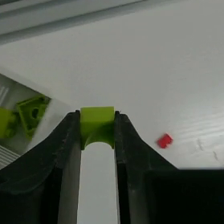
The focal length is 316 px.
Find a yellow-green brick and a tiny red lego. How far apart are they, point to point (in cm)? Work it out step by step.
Yellow-green brick: pixel (97, 120), depth ≈ 13.8 cm
Tiny red lego: pixel (165, 141), depth ≈ 36.5 cm
Difference across the image ≈ 8.7 cm
Depth difference = 36.5 - 13.8 = 22.7 cm
Straight-line distance = √(difference across the image² + depth difference²) = √(8.7² + 22.7²) = 24.3 cm
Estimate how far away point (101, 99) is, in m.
0.381
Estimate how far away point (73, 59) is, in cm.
39.0
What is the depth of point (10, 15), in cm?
42.3
